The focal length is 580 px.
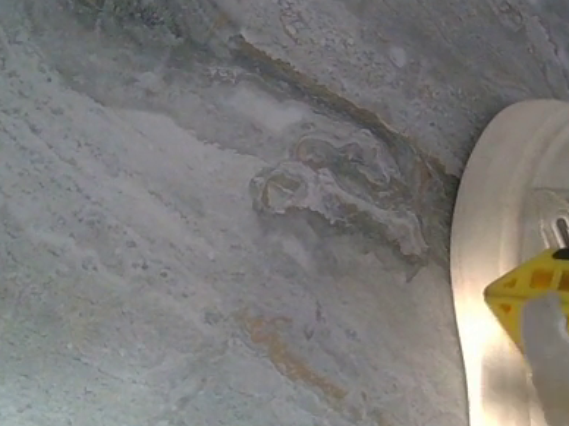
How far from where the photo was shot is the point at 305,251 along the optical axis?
27.0cm

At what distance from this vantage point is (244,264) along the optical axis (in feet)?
0.839

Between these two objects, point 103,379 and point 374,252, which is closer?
point 103,379

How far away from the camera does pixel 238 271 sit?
25.5 cm

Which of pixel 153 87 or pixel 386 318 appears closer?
pixel 153 87

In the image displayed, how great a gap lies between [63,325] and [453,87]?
0.744 feet

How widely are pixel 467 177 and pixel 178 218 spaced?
15.6 centimetres

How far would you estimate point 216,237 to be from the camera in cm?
25.1

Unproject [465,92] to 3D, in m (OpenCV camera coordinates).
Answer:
(0.102, -0.068, 0.318)

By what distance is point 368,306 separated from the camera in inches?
11.22

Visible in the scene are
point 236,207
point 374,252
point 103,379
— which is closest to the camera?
point 103,379

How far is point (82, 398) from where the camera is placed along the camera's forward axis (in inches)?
8.85

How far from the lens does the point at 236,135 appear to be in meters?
0.256

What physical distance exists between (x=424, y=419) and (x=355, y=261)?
9.8 cm

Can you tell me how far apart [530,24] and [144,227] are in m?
0.262

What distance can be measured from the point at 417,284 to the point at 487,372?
0.218ft

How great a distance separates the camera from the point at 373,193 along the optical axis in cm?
28.8

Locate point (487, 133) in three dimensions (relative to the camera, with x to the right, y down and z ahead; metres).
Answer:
(0.111, -0.044, 0.307)

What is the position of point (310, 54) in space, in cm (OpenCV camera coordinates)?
(1.3, -7.3, 27.4)

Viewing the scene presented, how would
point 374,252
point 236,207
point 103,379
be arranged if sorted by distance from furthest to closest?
1. point 374,252
2. point 236,207
3. point 103,379

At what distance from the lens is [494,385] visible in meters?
0.303

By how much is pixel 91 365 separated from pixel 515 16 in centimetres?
29.7

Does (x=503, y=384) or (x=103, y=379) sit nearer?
(x=103, y=379)
